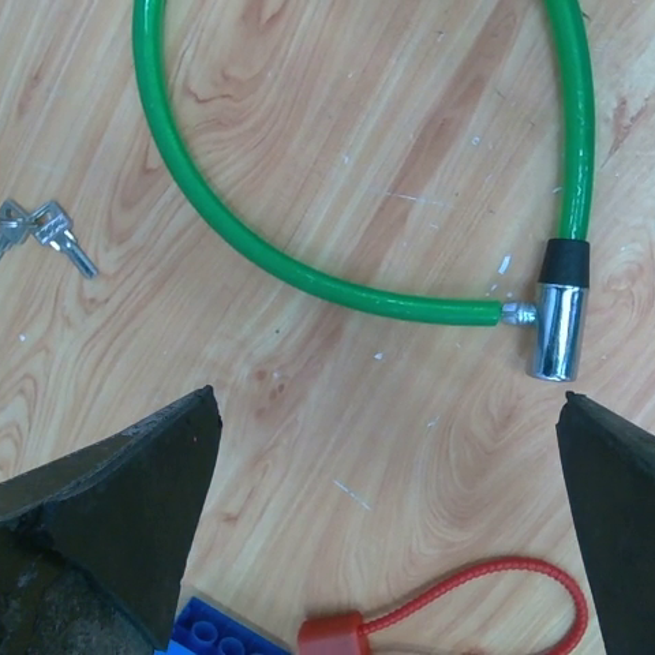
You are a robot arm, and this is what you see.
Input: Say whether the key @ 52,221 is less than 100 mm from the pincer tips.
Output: nope
